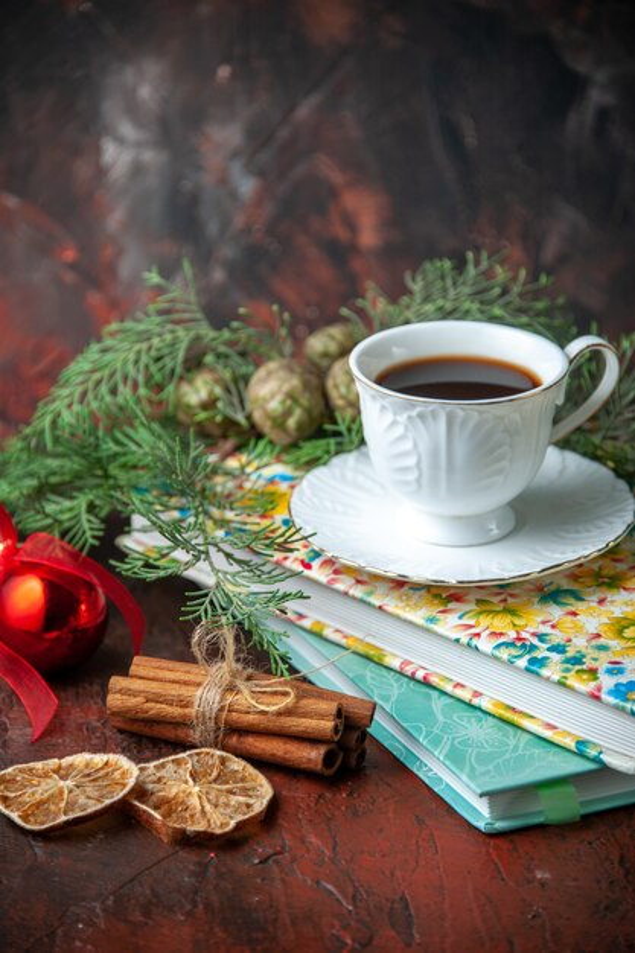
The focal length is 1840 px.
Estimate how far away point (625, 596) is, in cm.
66.5
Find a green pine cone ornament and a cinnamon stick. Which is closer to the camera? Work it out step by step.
Green pine cone ornament: at (285, 401), depth ≈ 77.9 cm
Cinnamon stick: at (197, 676), depth ≈ 64.8 cm
Compare the depths: 64.8 < 77.9
Answer: cinnamon stick
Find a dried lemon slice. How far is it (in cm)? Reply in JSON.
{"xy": [198, 795], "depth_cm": 60.6}
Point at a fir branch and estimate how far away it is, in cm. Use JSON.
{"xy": [154, 363], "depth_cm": 82.1}
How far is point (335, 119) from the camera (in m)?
0.932
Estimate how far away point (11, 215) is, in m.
0.970
